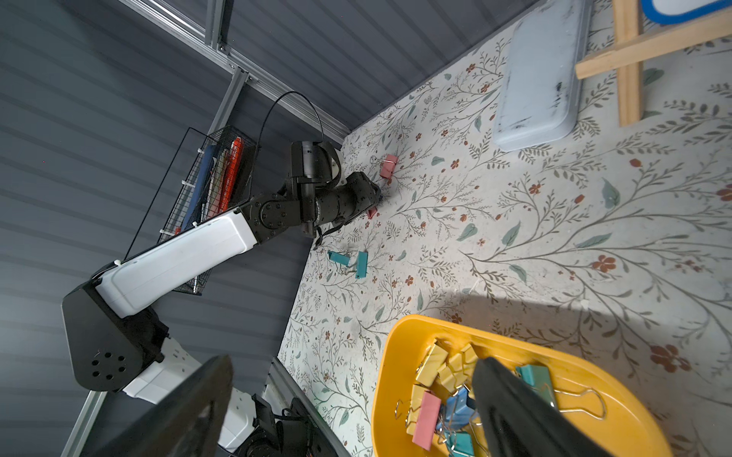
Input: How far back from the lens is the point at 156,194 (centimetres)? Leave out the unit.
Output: 65.3
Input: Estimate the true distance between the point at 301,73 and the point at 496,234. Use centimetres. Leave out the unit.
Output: 67.0
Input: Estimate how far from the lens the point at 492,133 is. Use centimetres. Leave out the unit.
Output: 36.3
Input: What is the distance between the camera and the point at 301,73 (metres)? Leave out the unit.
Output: 0.738
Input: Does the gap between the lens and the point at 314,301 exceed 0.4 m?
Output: yes
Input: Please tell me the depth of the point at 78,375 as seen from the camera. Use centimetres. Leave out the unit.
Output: 29.4
